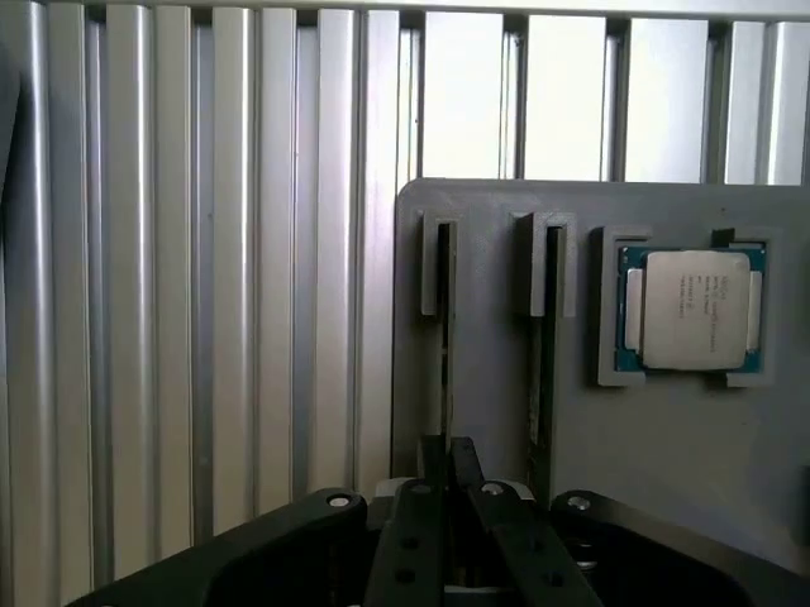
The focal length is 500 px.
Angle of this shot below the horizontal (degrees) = 88
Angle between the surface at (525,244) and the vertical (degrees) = 3
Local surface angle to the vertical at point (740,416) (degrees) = 89
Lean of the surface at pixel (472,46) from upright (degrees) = 90
